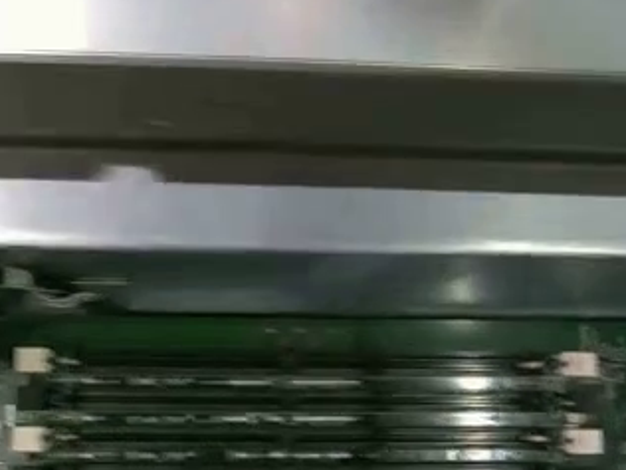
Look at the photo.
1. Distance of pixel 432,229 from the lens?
82 mm
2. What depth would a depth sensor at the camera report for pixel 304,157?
81 mm
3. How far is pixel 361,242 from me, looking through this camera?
81 mm
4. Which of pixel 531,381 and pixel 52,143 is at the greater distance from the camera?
Pixel 531,381
